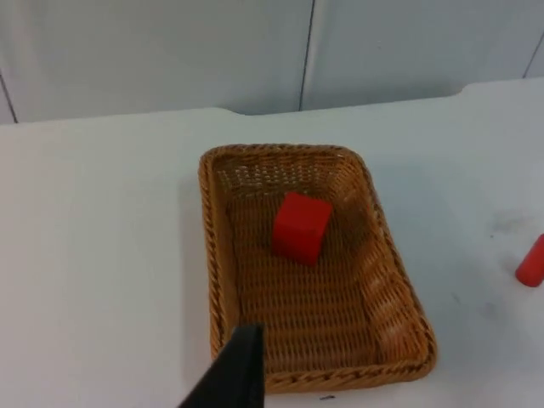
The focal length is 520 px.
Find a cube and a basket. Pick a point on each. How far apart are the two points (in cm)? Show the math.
Cube: pixel (302, 228), depth: about 50.3 cm
Basket: pixel (212, 255), depth: about 47.4 cm
Gap across the image: about 8.6 cm
Depth gap = 50.3 - 47.4 = 2.9 cm
Distance = sqrt(gap across the image^2 + depth gap^2) = sqrt(8.6^2 + 2.9^2) = 9.1 cm
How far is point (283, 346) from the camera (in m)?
0.473
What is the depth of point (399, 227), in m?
0.613
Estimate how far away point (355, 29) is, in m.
0.722
